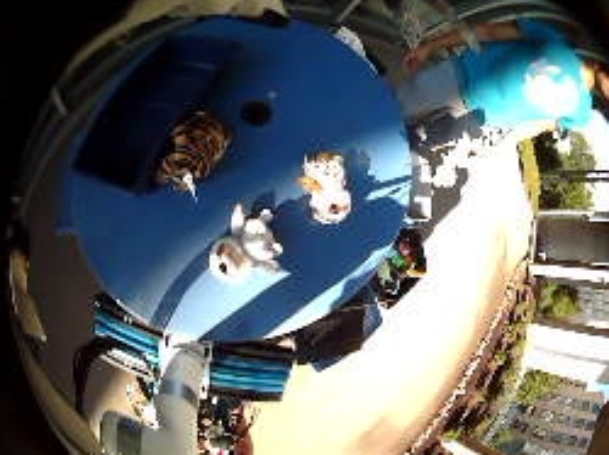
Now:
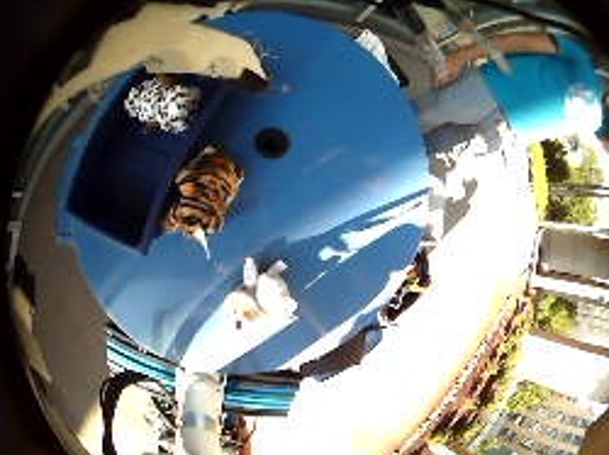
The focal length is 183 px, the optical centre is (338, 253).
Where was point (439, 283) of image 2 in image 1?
[436, 271]
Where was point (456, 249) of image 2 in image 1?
[450, 235]
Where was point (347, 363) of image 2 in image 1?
[347, 349]
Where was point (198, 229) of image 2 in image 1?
[187, 173]
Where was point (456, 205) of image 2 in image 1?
[447, 194]
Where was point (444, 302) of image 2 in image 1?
[443, 288]
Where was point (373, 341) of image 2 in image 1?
[372, 324]
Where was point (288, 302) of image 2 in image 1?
[274, 248]
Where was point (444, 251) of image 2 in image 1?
[438, 238]
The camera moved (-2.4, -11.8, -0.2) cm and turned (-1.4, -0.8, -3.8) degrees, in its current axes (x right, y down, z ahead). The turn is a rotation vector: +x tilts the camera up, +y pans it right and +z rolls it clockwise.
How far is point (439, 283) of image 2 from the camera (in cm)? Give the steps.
Same point in image 1: (436, 271)
Lens distortion: too large to triangulate
Depth: about 204.9 cm
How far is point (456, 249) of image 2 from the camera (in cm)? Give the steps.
Same point in image 1: (450, 235)
Lens distortion: too large to triangulate
Depth: about 221.5 cm
